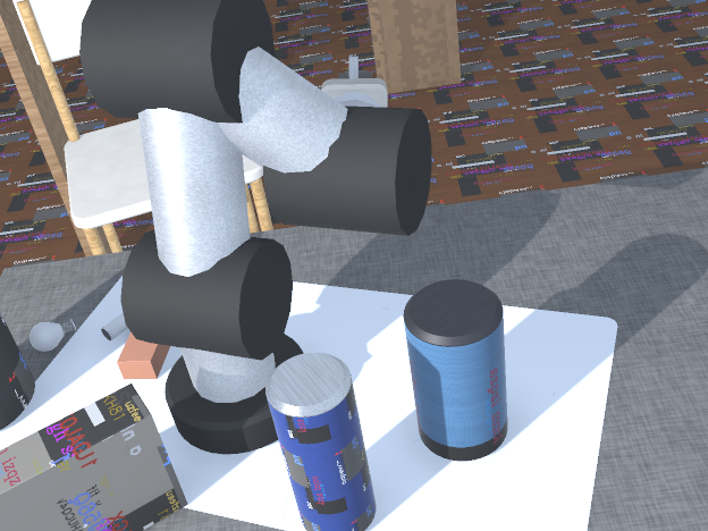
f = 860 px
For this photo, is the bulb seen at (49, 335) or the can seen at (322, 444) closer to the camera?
The can
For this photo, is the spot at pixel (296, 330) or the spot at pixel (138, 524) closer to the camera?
The spot at pixel (138, 524)
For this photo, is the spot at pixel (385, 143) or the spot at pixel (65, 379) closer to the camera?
The spot at pixel (385, 143)
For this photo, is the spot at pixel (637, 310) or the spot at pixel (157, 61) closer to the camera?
The spot at pixel (157, 61)
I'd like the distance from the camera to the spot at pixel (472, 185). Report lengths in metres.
Around 2.575 m
